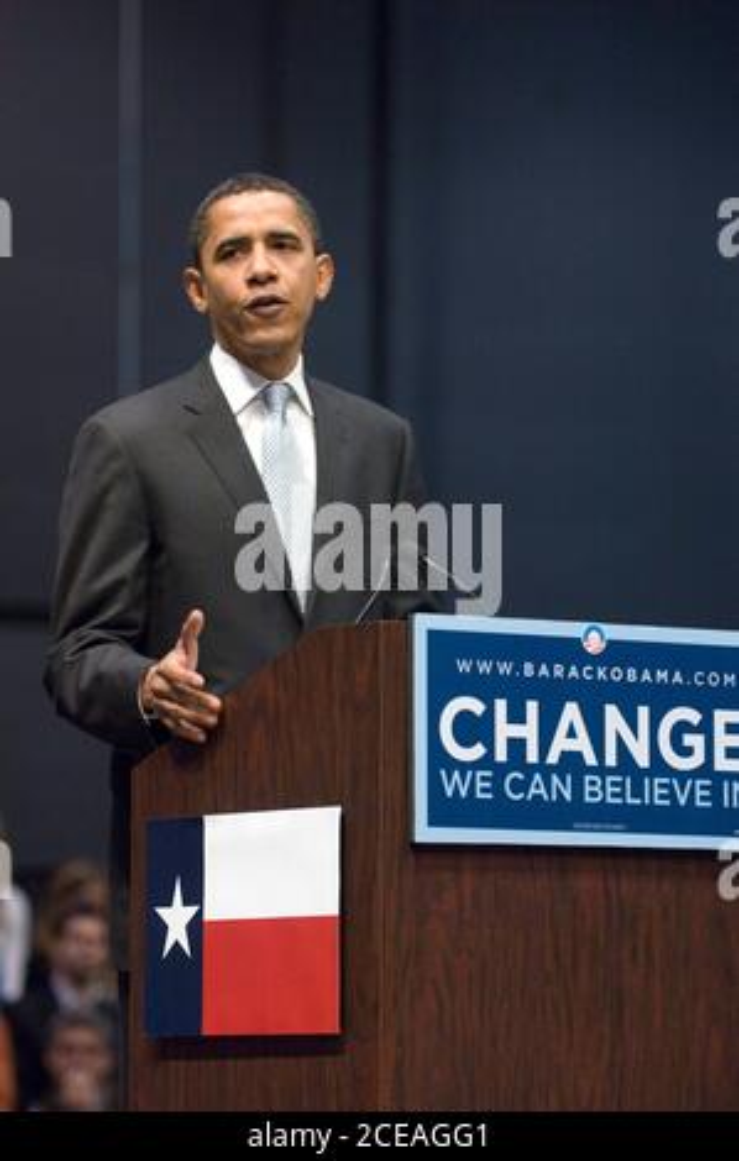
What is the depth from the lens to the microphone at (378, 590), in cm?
577.7
